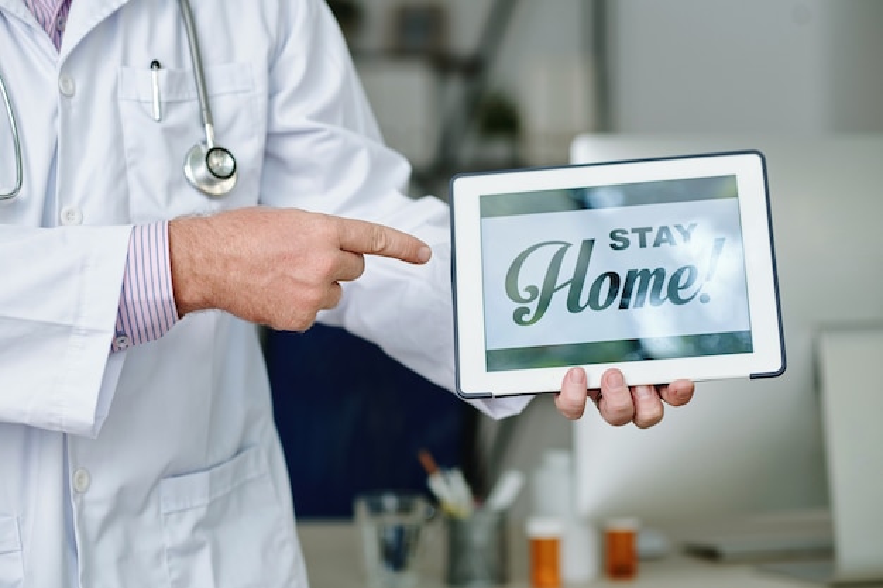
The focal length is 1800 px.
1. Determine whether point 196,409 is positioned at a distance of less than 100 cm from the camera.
Nope.
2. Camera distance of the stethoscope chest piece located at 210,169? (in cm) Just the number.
144.4
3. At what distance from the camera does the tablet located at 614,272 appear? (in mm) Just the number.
1375
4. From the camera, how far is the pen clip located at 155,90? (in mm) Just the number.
1448
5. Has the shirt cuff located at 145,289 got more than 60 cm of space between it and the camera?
Yep.
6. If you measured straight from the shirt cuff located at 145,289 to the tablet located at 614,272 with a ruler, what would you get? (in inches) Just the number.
13.9
